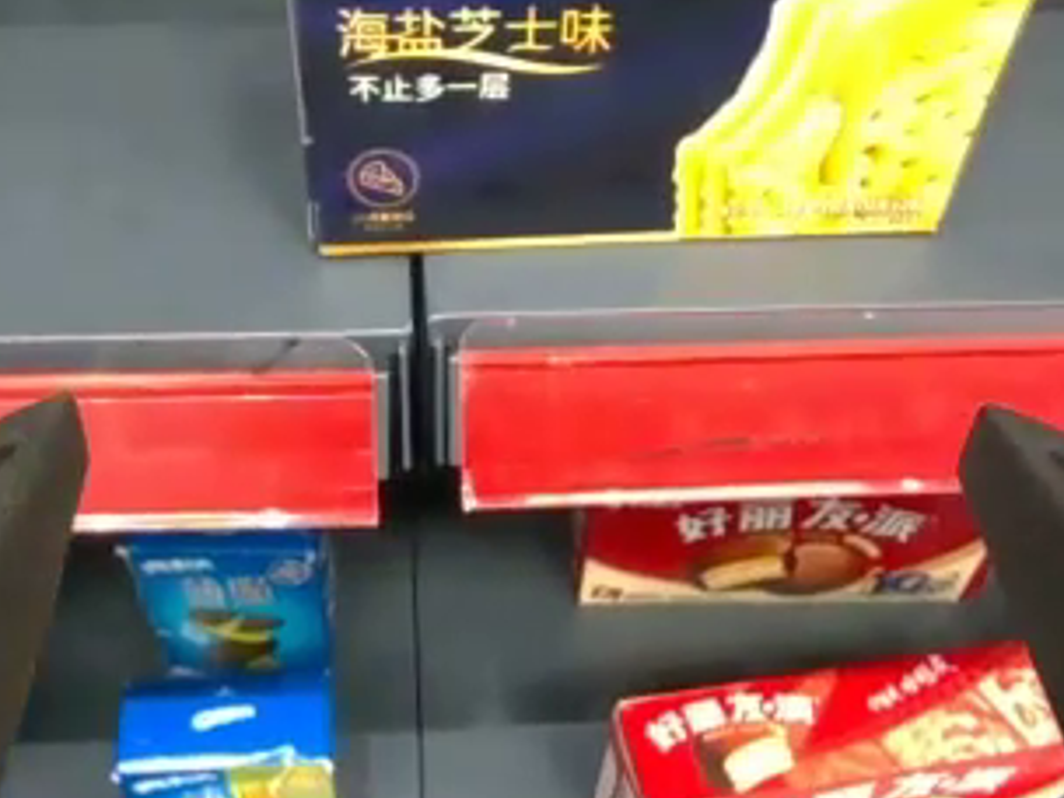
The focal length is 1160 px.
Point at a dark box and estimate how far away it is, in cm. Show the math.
Position in the image: (652, 40)
Endpoints: (299, 47), (1009, 47)
Apparent span = 1009 - 299 = 710 px
True span ≈ 16.2 cm
Depth = focal length * true span / apparent span = 1160 * 16.2 / 710 = 26.5 cm
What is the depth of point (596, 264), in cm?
30.6
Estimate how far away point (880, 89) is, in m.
0.273
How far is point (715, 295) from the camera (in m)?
0.298
